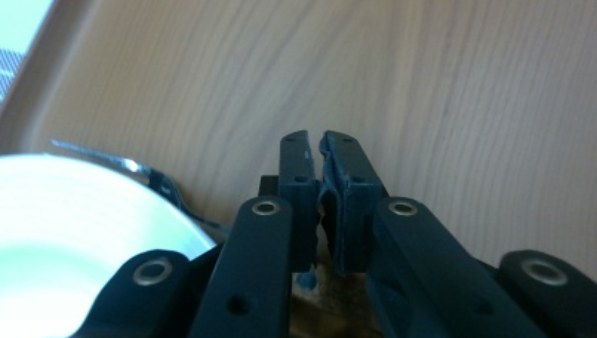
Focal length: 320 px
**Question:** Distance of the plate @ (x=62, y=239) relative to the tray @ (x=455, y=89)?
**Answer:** Best guess: 143 mm.

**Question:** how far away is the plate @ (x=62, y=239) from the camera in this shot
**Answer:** I'd estimate 104 mm.

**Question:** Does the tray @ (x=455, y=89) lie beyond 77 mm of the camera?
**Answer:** Yes

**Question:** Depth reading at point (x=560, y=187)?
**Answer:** That's 101 mm.

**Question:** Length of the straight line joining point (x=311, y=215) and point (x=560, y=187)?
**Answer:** Roughly 81 mm in a straight line.

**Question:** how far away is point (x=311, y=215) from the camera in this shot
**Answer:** About 83 mm.

